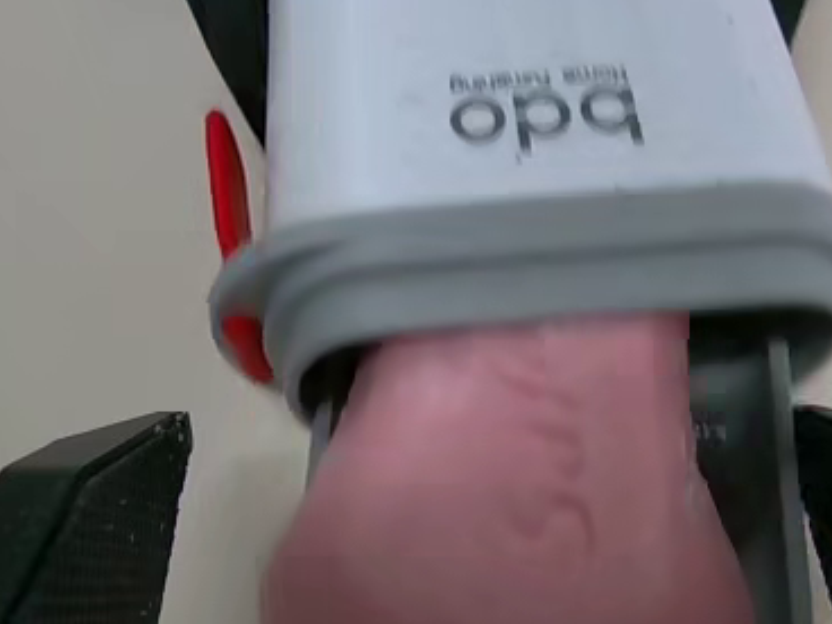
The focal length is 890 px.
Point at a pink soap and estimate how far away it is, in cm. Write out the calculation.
Location: (507, 602)
Opposite edges: (262, 593), (727, 542)
Apparent size = sqrt((727 - 262)^2 + (593 - 542)^2) = 468 px
Physical size: about 4.0 cm
Depth = focal length * physical size / apparent size = 890 * 4.0 / 468 = 7.6 cm
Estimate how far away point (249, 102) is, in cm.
12.0
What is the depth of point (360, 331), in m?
0.085
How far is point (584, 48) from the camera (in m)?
0.095
